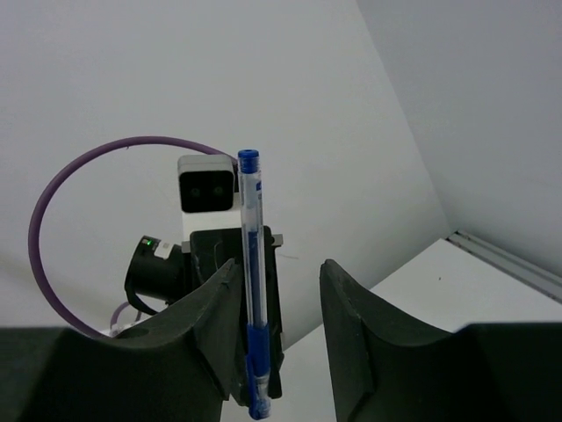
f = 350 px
how far forward must the claw go to be level with the blue cap
Tell me briefly. 1.6 cm in the pointing direction.
In this image, is the blue pen less than 3 cm from the tips of the fingers? Answer yes or no. no
